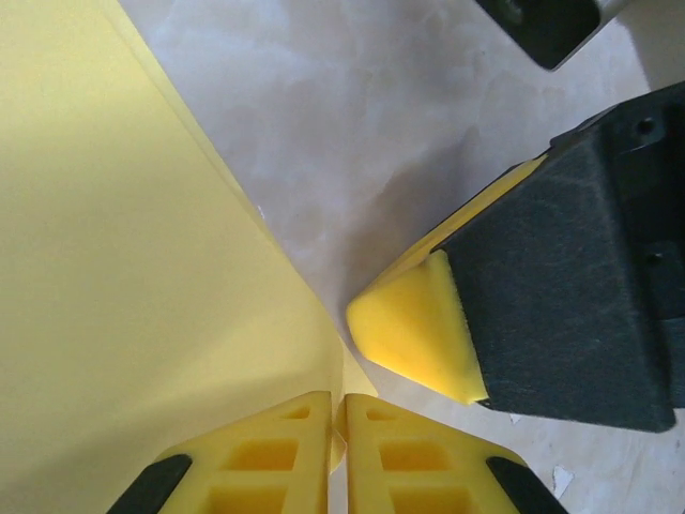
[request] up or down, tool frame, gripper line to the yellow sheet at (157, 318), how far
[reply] 0.8 in up.
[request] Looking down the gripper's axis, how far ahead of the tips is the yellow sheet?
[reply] 0.3 in.
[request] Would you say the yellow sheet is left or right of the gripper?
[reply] Left.
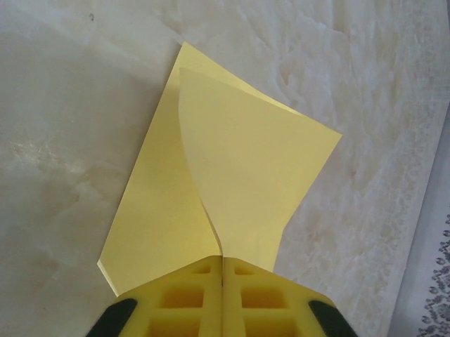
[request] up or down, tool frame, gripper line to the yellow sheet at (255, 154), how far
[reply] 0.3 in up.
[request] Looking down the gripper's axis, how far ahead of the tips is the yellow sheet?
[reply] 3.4 in.
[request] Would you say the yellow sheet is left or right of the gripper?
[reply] Right.
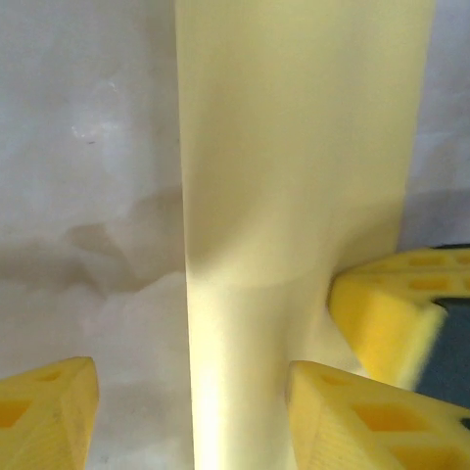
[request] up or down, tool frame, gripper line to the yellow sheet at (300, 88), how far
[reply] 2.5 in up.
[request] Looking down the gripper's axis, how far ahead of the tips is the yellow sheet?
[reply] 1.6 in.
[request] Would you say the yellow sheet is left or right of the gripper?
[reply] Right.
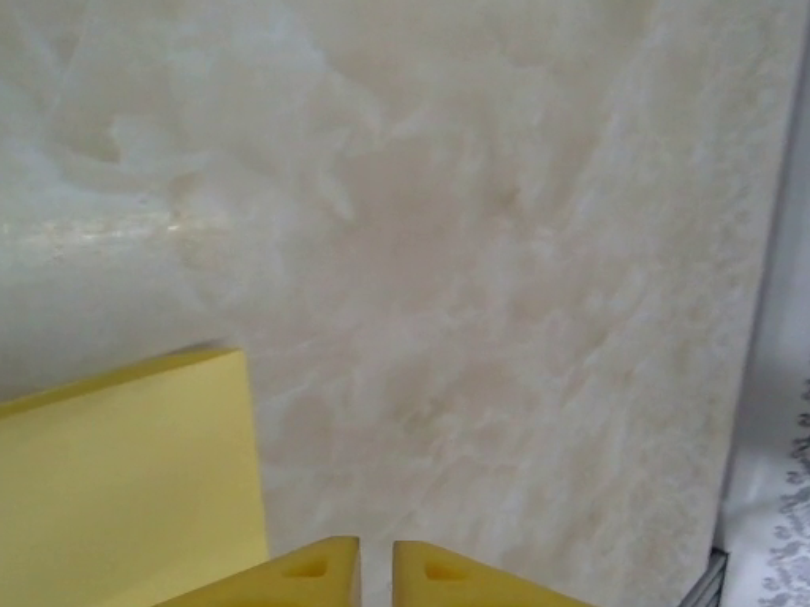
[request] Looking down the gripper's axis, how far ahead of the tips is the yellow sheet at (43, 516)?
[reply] 1.2 in.
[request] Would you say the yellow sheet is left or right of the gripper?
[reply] Left.
